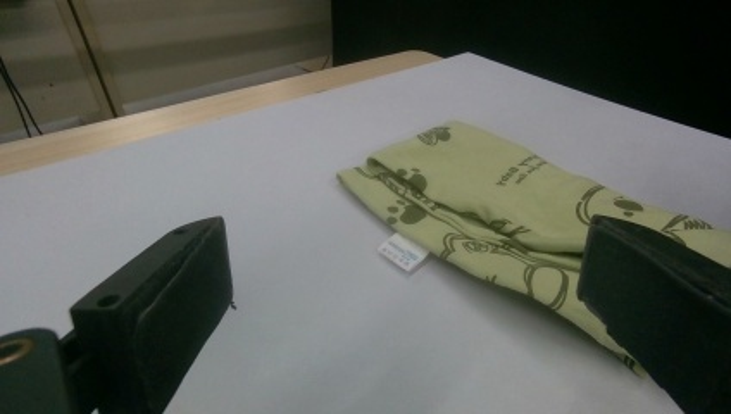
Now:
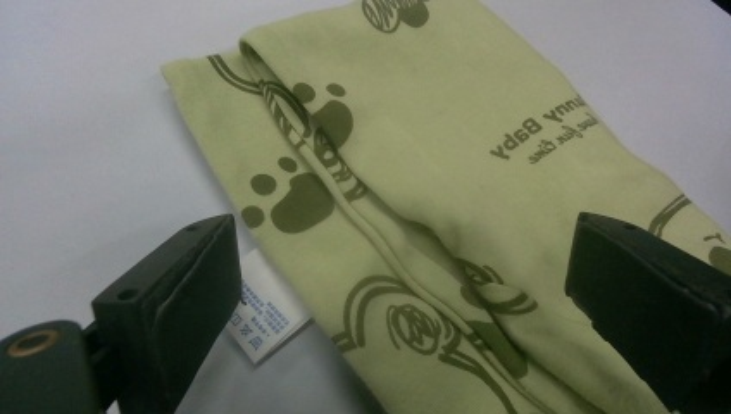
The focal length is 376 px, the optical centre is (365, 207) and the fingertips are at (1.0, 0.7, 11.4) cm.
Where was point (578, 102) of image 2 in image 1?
[534, 156]
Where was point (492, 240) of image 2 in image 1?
[504, 211]
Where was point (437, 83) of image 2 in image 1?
[462, 161]
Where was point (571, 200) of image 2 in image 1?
[539, 193]
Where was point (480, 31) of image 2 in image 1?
[477, 137]
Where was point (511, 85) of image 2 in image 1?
[498, 156]
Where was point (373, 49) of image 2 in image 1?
[428, 152]
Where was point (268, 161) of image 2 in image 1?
[391, 201]
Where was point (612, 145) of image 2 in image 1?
[555, 170]
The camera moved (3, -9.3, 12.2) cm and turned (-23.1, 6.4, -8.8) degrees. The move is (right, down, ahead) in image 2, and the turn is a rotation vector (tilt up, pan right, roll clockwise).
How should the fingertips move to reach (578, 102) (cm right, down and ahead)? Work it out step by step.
In image 1: (534, 156)
Lens distortion: small
Corrected for the turn = (534, 156) rotated by (23.1, -6.4, 8.8) degrees = (522, 18)
Shift in y = 18 - 102 = -84 px
Pixels from centre = 18 - 207 = -189 px
Depth = (focal length * move down - pixels from centre * move ahead) / shift = (376 * (-9.3) - (-189) * 12.2) / (-84) = (-3496.8 - (-2305.8)) / (-84) = -1191 / (-84) = 14.2 cm
Right of the camera = (x - centre x) * depth / focal length = (578 - 365) * 14.2 / 376 = 8.0 cm
Down from the camera = (y - centre y) * depth / focal length = (102 - 207) * 14.2 / 376 = -4.0 cm
From the fingertips = (right, down, depth) - fingertips = (8.0, -4.0, 14.2) - (1.0, 0.7, 11.4) = (7.0, -4.7, 2.8) cm
Between the fingers? no
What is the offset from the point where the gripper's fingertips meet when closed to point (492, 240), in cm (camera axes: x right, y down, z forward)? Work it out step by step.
In image 1: (504, 211)
Lens distortion: small
Corrected for the turn = (504, 211) rotated by (23.1, -6.4, 8.8) degrees = (475, 74)
Shift in y = 74 - 240 = -166 px
Pixels from centre = 74 - 207 = -133 px
Depth = (focal length * move down - pixels from centre * move ahead) / shift = (376 * (-9.3) - (-133) * 12.2) / (-166) = (-3496.8 - (-1622.6)) / (-166) = -1874.2 / (-166) = 11.3 cm
Right of the camera = (x - centre x) * depth / focal length = (492 - 365) * 11.3 / 376 = 3.8 cm
Down from the camera = (y - centre y) * depth / focal length = (240 - 207) * 11.3 / 376 = 1.0 cm
From the fingertips = (right, down, depth) - fingertips = (3.8, 1.0, 11.3) - (1.0, 0.7, 11.4) = (2.8, 0.3, -0.1) cm
Between the fingers? maybe
